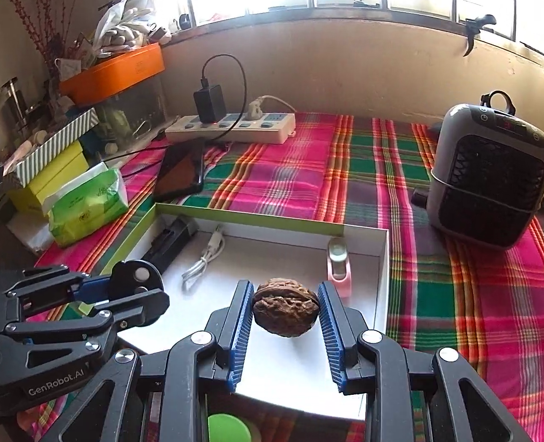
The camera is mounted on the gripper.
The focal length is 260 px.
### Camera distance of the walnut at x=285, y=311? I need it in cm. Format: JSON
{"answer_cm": 10.3}

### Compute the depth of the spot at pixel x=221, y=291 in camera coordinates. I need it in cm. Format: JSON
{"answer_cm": 21.8}

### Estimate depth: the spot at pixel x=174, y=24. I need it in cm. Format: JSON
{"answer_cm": 46.7}

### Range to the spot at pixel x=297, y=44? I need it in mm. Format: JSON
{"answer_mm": 427}

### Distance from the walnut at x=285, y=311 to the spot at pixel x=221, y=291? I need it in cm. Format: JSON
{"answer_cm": 12.7}

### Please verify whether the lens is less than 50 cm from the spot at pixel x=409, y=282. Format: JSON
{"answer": true}

